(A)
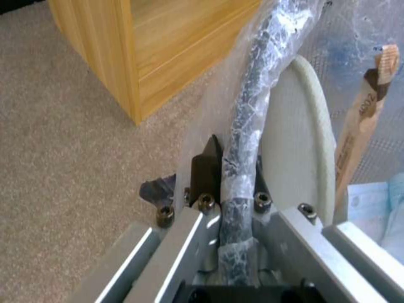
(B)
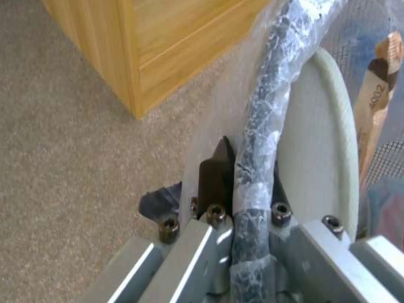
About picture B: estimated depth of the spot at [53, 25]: 59.2 cm
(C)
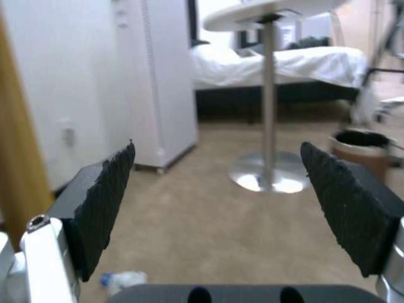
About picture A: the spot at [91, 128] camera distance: 45.6 cm
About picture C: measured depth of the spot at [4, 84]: 57.1 cm
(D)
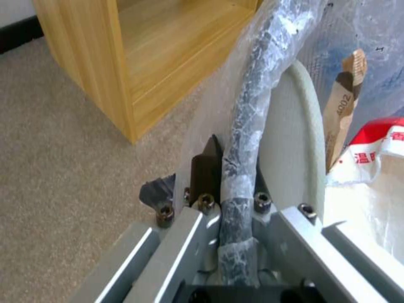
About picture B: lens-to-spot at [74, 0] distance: 47.0 cm
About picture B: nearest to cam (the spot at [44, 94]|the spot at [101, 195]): the spot at [101, 195]
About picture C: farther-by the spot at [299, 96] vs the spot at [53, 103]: 73.4 cm
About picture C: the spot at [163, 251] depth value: 82.9 cm
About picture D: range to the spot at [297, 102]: 12.6 cm
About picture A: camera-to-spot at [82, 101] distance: 48.7 cm
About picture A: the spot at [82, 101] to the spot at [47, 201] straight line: 19.5 cm
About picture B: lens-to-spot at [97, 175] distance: 42.0 cm
